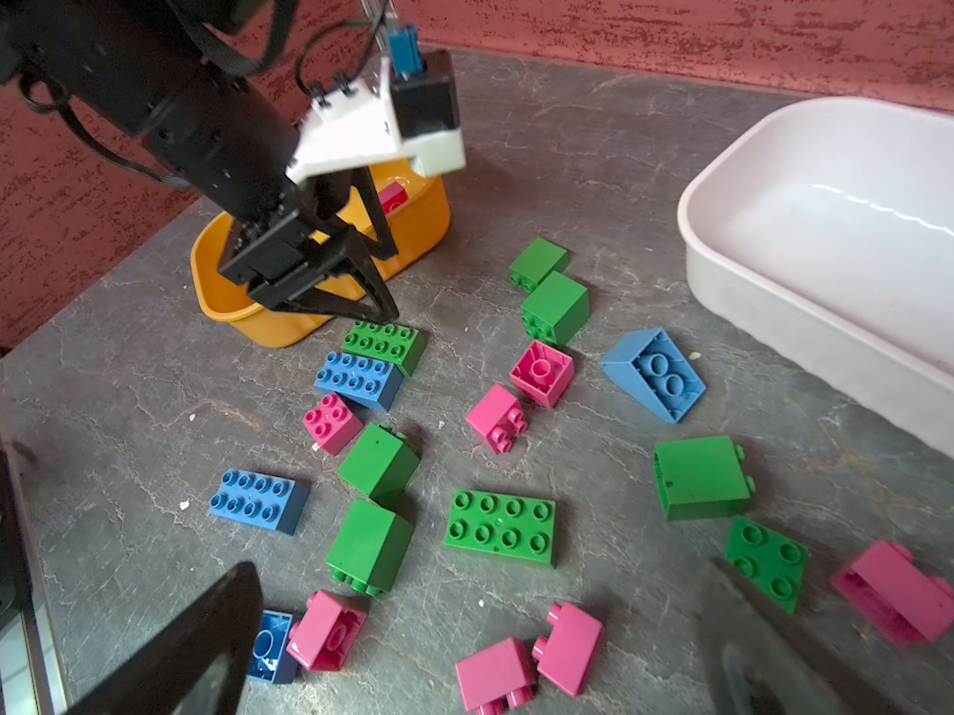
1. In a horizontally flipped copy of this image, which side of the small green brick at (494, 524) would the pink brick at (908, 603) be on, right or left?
left
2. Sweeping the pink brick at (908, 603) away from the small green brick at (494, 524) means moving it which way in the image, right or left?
right
